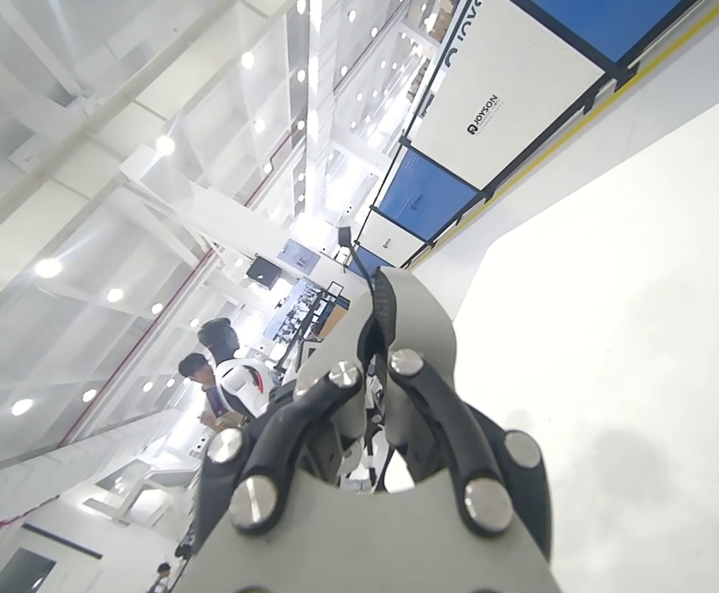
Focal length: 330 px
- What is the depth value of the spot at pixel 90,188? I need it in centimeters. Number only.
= 450.5
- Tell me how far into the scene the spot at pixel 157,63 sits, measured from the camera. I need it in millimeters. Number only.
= 5278
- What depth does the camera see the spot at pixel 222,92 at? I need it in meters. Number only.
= 6.105
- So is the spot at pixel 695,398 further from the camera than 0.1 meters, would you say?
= Yep
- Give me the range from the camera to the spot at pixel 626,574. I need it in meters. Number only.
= 0.189
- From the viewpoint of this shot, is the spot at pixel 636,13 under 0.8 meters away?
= Nope
